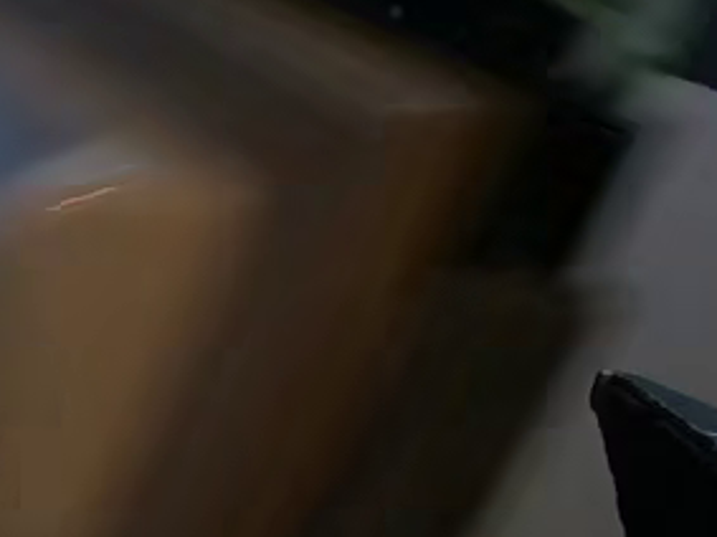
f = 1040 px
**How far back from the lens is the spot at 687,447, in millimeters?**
96 mm

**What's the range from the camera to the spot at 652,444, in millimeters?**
104 mm

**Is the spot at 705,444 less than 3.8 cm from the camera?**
no

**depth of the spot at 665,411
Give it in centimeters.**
10.2 cm

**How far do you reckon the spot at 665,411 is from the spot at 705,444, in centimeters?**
0.9 cm

